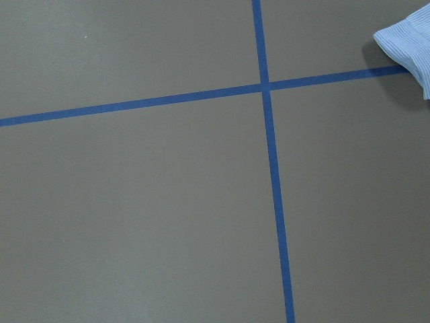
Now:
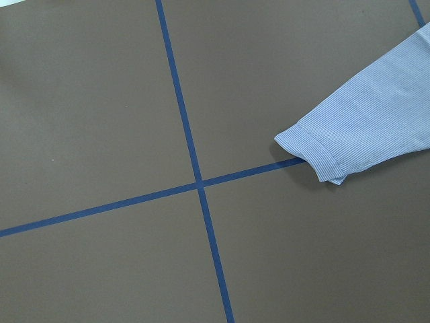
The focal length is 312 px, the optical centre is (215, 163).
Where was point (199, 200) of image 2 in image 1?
[263, 106]
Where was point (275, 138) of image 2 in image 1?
[374, 35]
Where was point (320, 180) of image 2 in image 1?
[426, 97]
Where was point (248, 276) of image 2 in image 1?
[311, 203]
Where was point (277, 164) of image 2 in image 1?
[370, 71]
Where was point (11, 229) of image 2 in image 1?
[36, 116]
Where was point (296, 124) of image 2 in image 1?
[405, 19]
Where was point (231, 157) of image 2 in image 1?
[310, 56]
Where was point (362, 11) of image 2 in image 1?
out of view
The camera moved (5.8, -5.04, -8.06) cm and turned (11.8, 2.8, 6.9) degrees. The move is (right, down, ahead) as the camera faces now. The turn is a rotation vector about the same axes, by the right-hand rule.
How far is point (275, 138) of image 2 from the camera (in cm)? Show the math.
Same point in image 1: (374, 35)
Lens distortion: small
With the camera's turn undone = (374, 35) rotated by (-11.8, -2.8, -6.9) degrees = (335, 92)
Shift in x = 335 - 275 = 60 px
Pixels from centre = 335 - 215 = 120 px
Depth = (focal length * move right - pixels from centre * move ahead) / shift = (312 * 5.8 - 120 * (-8.06)) / 60 = (1809.6 - (-967.2)) / 60 = 2776.8 / 60 = 46.3 cm
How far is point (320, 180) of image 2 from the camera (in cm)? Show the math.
Same point in image 1: (426, 97)
Lens distortion: small
With the camera's turn undone = (426, 97) rotated by (-11.8, -2.8, -6.9) degrees = (394, 141)
Shift in x = 394 - 320 = 74 px
Pixels from centre = 394 - 215 = 179 px
Depth = (focal length * move right - pixels from centre * move ahead) / shift = (312 * 5.8 - 179 * (-8.06)) / 74 = (1809.6 - (-1442.74)) / 74 = 3252.34 / 74 = 44.0 cm
